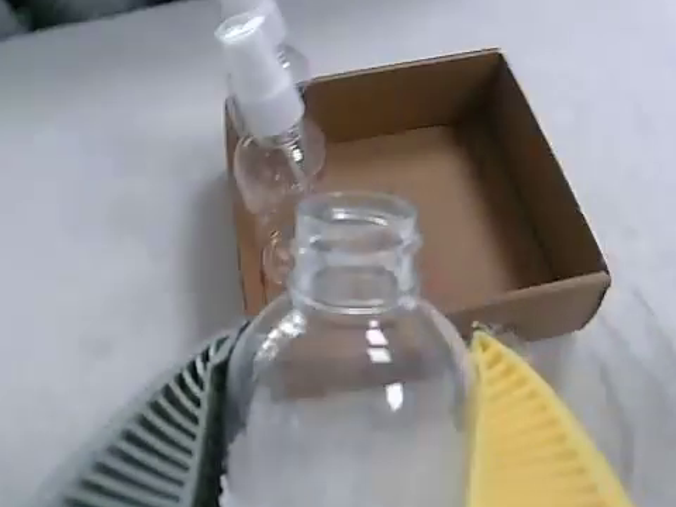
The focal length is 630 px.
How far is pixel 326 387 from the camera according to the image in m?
0.10

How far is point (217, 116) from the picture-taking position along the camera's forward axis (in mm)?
403

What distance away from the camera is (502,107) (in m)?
0.35

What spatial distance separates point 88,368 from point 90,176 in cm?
12.6

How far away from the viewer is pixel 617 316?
30.6cm

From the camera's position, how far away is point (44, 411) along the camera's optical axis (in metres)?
0.31

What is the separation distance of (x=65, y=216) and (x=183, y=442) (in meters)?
0.31

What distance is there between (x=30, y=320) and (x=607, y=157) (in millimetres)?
327

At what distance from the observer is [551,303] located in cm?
27.6

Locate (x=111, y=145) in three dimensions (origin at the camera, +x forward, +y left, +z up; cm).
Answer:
(39.7, 14.3, 6.8)

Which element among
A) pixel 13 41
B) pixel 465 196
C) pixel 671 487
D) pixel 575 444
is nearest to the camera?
pixel 575 444

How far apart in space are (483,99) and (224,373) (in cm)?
29.9

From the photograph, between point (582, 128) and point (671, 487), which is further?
point (582, 128)

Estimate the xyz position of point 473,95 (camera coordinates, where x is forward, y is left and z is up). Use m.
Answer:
(0.364, -0.078, 0.091)

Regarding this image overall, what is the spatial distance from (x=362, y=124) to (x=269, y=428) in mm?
288

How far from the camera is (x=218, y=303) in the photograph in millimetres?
332

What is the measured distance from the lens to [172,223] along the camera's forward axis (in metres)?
0.36

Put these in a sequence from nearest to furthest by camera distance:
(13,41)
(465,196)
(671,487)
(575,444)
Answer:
(575,444), (671,487), (465,196), (13,41)

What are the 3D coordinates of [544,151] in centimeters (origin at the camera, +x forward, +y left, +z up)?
(31.3, -10.2, 5.0)

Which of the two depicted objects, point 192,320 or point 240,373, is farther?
point 192,320

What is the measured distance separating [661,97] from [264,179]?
0.836 feet

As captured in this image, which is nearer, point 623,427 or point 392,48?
point 623,427

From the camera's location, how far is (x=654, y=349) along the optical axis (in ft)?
0.97
